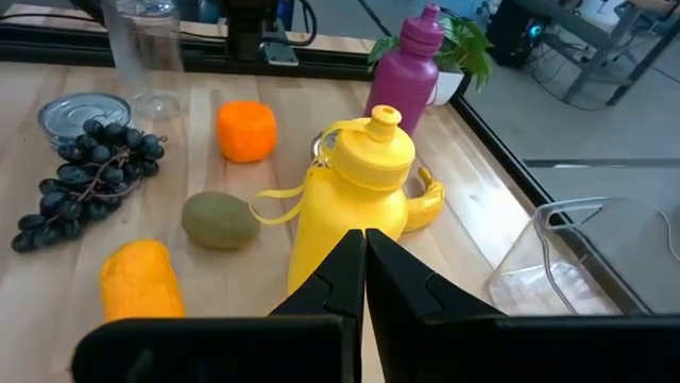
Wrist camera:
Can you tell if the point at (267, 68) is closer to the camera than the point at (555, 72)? yep
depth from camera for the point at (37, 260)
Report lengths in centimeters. 28.8
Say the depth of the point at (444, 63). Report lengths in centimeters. 55.9
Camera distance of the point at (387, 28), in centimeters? 329.8
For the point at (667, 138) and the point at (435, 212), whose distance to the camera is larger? point at (667, 138)
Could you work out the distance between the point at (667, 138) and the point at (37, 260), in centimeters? 392.6
